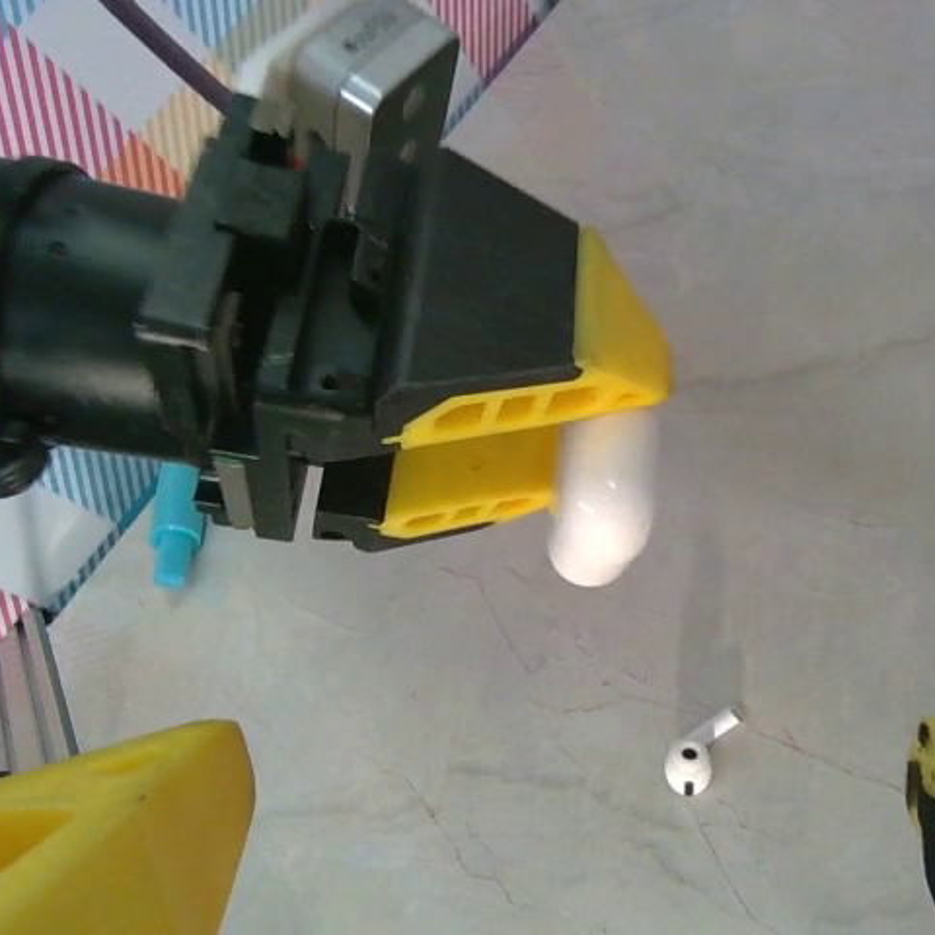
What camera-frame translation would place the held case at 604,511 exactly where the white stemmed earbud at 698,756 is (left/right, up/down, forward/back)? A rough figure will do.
Right: 1 in; down: 3 in; forward: 3 in.

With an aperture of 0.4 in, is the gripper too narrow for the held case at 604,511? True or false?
True.

